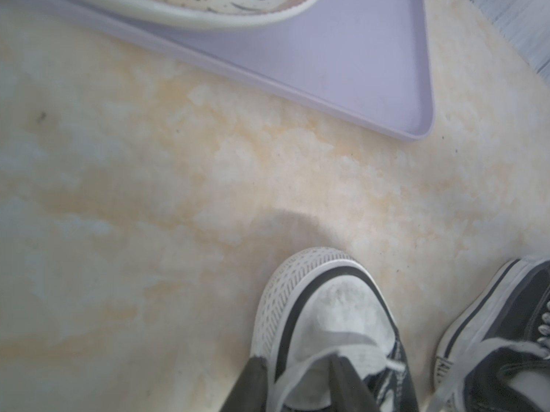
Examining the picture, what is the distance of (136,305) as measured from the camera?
10.1 cm

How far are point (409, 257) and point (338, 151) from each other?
0.305 ft

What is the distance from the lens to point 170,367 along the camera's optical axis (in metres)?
0.102

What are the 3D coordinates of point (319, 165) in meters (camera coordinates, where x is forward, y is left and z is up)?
(0.154, -0.029, 0.023)

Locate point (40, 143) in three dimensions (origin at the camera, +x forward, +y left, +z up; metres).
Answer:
(0.099, 0.086, 0.021)

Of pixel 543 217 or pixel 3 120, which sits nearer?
pixel 3 120

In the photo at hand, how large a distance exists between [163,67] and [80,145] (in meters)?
0.049

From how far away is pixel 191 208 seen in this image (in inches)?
4.62

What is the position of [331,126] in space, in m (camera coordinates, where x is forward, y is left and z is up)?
(0.163, -0.038, 0.048)

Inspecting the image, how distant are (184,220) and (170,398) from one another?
6.9 centimetres

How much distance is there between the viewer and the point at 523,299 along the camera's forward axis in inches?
7.64

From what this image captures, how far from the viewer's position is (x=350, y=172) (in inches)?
6.50

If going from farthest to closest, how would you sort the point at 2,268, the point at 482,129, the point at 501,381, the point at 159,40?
the point at 482,129, the point at 501,381, the point at 159,40, the point at 2,268

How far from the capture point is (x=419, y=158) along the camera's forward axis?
204mm

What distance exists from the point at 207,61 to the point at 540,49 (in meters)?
0.548

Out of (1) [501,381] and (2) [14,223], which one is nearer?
(2) [14,223]

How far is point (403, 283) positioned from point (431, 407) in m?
0.078

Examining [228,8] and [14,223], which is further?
[228,8]

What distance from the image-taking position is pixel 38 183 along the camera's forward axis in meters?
0.096

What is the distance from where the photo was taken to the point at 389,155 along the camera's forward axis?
186 mm

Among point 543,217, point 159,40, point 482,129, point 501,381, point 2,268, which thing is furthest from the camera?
point 543,217

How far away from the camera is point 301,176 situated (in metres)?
0.147

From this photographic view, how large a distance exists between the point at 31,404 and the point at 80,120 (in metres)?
0.096
